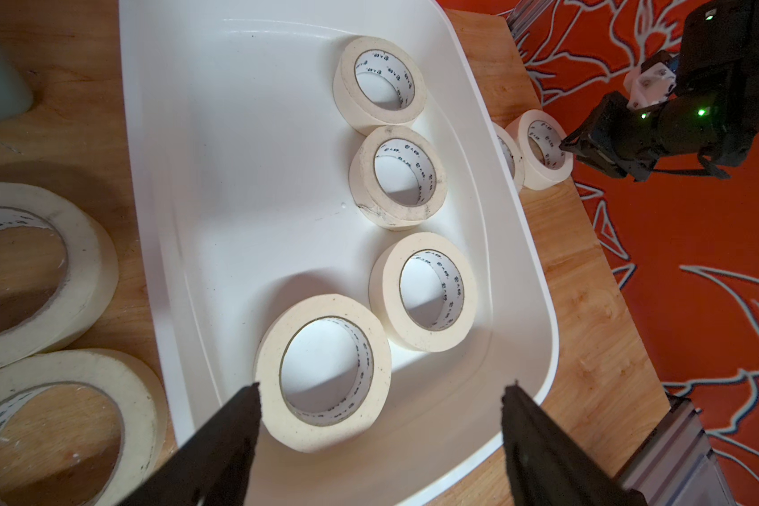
(1) Looking through the wrist camera, on which side of the gripper would you not find the roll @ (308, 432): left or right?
Solution: Right
(2) In a list sorted by decreasing x-coordinate, would an object exactly at the image centre come after or before the white storage box @ (257, 235)?
Solution: Before
